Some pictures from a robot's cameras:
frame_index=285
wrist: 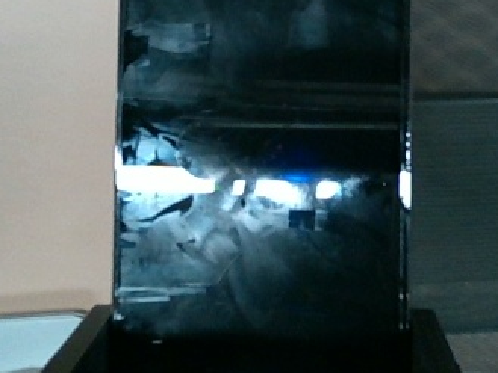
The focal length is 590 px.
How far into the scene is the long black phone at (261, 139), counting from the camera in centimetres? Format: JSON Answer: {"value_cm": 14.5}
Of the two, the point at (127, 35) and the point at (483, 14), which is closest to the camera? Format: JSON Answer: {"value": "point at (127, 35)"}
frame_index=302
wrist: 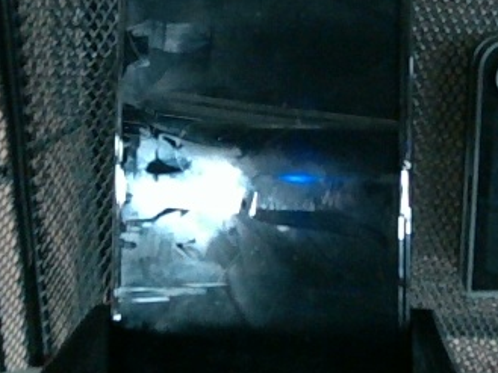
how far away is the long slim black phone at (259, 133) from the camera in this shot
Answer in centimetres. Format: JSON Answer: {"value_cm": 14.7}
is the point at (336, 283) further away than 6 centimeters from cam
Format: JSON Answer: {"value": true}
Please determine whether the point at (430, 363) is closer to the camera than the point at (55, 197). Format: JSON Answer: {"value": true}
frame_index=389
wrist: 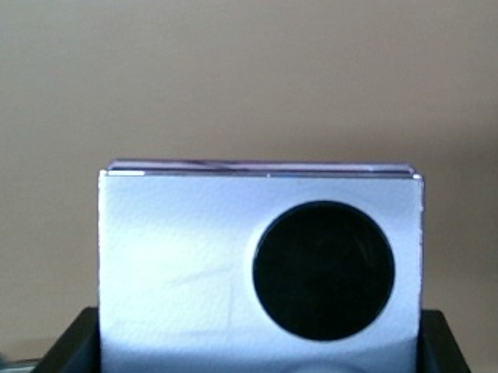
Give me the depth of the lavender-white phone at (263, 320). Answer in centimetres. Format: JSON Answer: {"value_cm": 13.8}
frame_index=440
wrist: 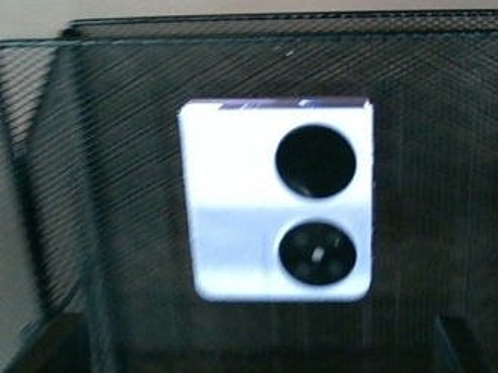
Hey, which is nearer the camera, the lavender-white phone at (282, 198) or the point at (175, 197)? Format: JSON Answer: {"value": "lavender-white phone at (282, 198)"}
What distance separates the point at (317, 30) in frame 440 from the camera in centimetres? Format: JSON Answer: {"value_cm": 28.5}
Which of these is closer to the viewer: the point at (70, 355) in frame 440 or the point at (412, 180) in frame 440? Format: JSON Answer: {"value": "point at (70, 355) in frame 440"}
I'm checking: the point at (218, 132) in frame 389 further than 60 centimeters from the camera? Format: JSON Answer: {"value": false}
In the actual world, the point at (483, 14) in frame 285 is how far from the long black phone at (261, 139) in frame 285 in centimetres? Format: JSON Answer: {"value_cm": 33.9}
